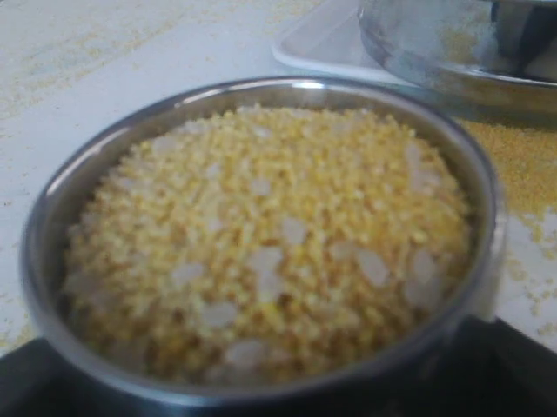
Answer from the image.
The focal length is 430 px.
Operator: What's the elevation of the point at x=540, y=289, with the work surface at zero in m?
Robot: Its height is 0.000 m.
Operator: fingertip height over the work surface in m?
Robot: The drop is 0.018 m.
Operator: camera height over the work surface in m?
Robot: It's 0.120 m up.
